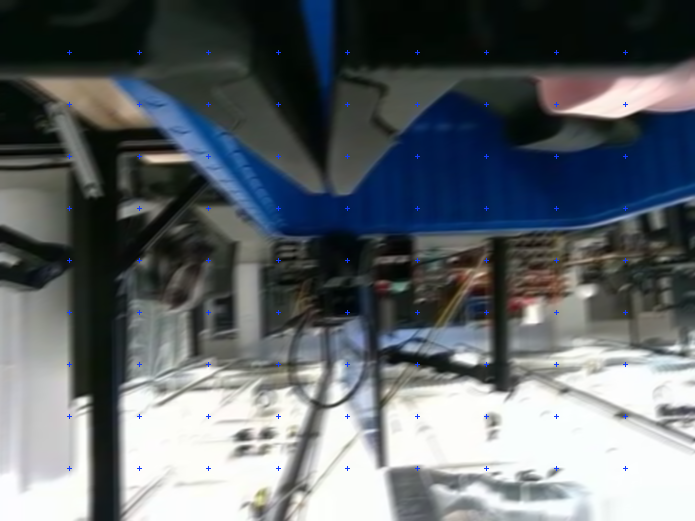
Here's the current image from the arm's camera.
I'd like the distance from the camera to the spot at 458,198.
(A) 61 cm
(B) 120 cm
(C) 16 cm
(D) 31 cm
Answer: (A)
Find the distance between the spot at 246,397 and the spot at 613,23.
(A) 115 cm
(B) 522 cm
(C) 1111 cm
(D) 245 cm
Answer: (B)
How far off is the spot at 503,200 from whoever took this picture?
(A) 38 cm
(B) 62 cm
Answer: (B)
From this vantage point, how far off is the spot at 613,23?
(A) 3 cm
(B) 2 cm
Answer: (A)
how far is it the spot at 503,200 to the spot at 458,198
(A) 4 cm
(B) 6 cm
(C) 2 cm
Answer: (B)
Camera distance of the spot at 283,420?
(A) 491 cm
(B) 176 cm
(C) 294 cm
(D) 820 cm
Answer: (A)
